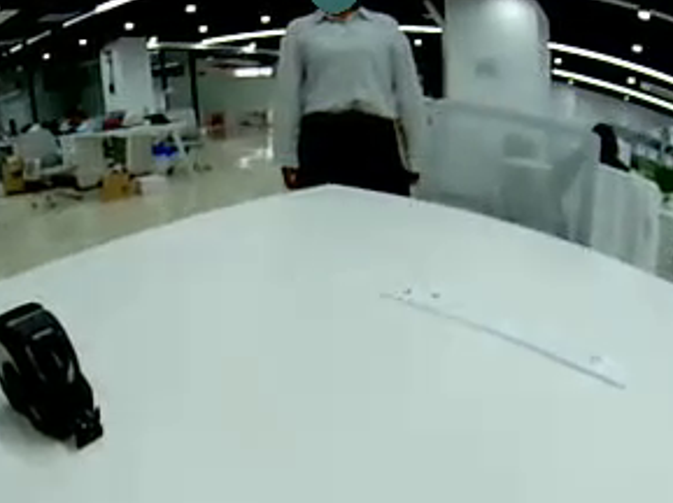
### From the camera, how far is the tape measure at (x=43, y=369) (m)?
0.28 meters

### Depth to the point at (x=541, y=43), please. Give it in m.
4.15 meters

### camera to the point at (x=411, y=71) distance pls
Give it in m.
1.57 meters

